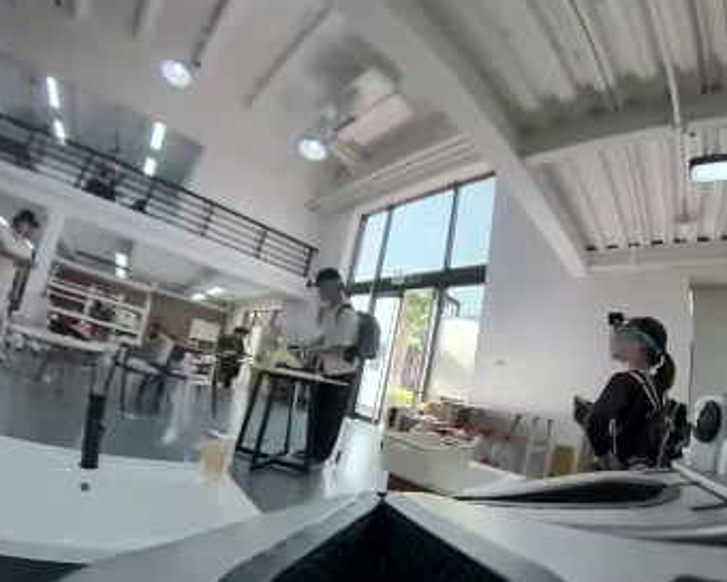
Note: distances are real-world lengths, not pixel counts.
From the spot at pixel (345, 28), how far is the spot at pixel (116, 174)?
around 4896 mm
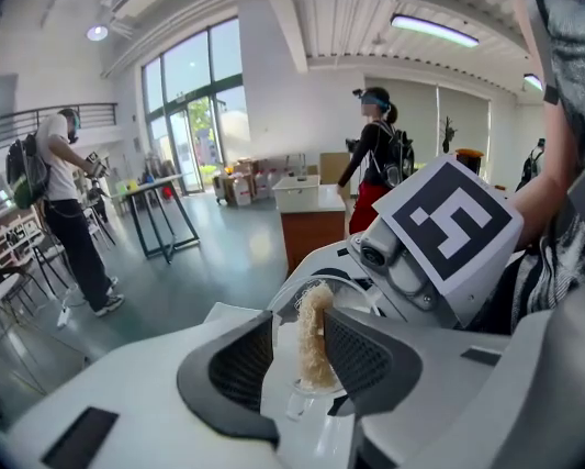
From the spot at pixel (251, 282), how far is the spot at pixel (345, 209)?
around 812 mm
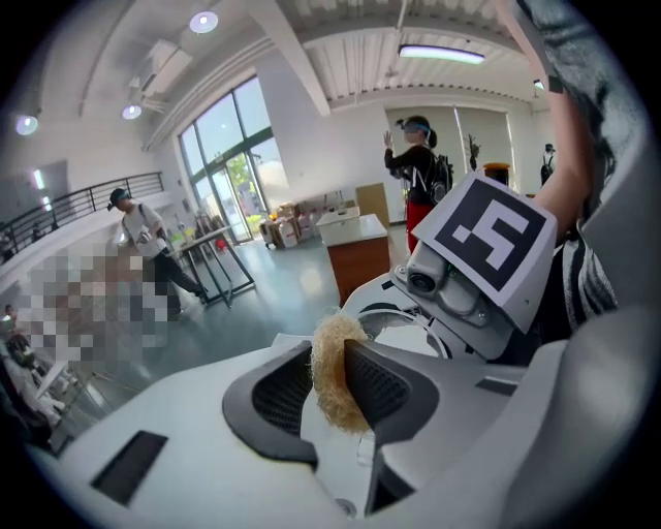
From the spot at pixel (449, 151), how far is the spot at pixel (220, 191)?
around 6086 mm
